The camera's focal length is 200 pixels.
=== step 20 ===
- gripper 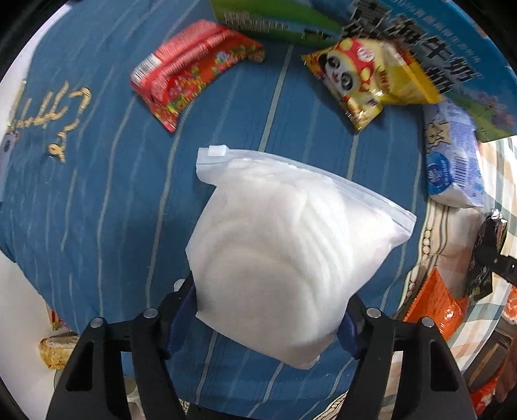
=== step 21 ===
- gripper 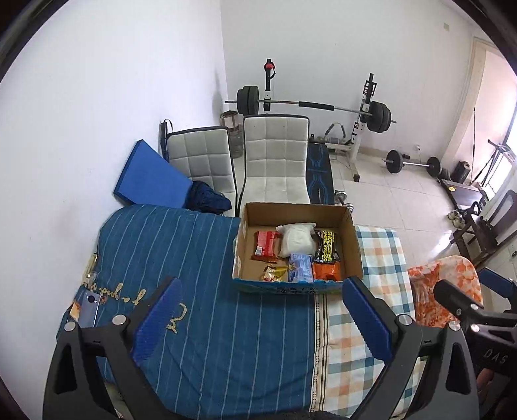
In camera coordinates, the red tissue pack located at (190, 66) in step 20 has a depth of 12.9 cm.
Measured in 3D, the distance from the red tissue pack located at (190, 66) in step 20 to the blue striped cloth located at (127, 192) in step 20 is 12.1 cm.
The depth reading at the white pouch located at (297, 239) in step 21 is 58.8 cm.
